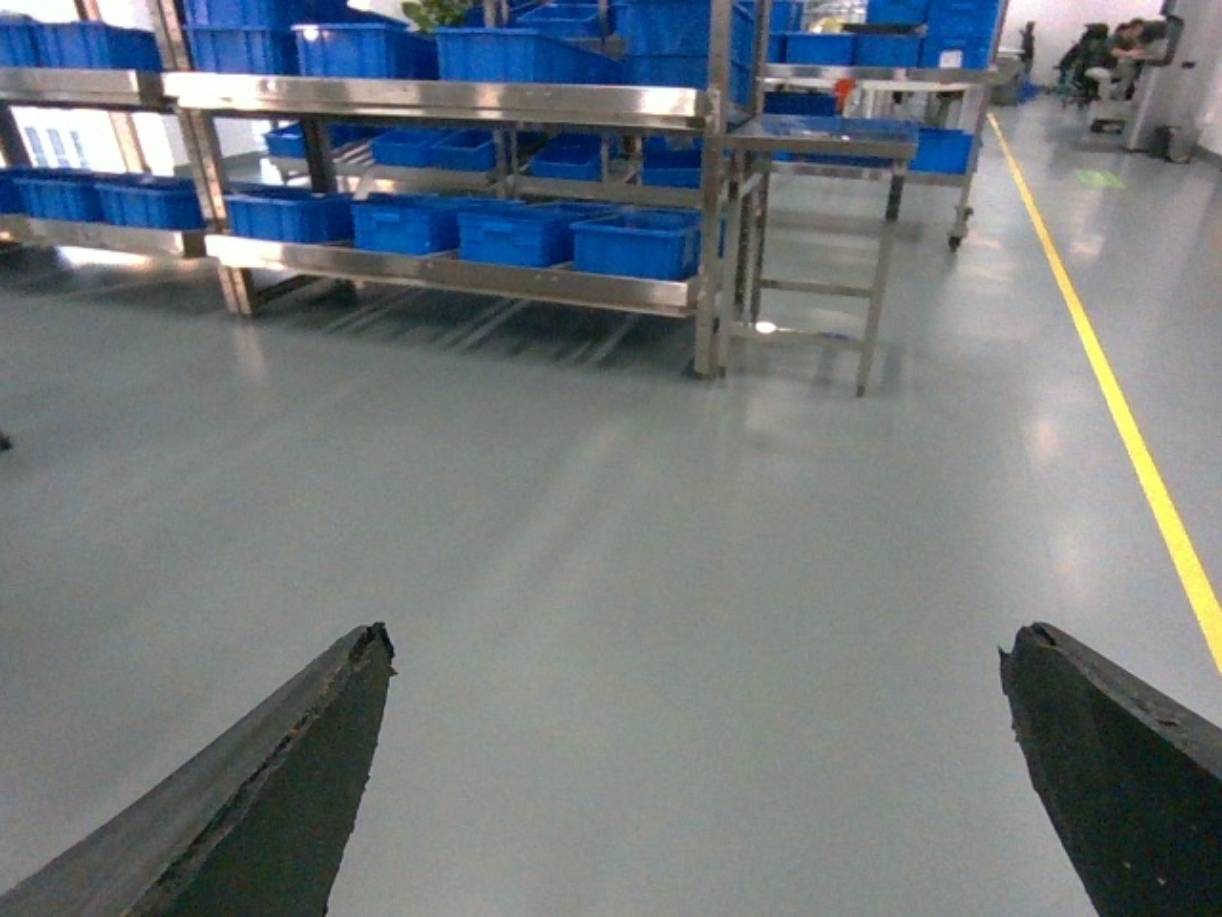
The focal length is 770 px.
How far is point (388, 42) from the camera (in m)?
2.320
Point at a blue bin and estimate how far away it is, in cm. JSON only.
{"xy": [646, 243], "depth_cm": 234.1}
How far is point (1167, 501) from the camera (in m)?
1.966
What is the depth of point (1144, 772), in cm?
7.7
